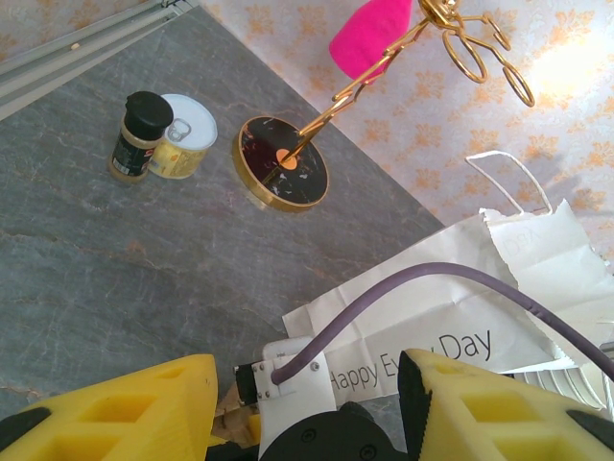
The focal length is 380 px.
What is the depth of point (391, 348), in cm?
33.7
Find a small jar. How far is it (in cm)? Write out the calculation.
Location: (148, 117)
Edge pixels: (120, 131), (158, 143)
Size in pixels = √((158 − 120)² + (143 − 131)²) = 40 px
Physical size ≈ 3.5 cm
Depth = focal length × physical size ÷ size in pixels = 380 × 3.5 ÷ 40 = 33.2 cm
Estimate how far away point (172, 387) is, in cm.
7.3
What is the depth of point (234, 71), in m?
0.603
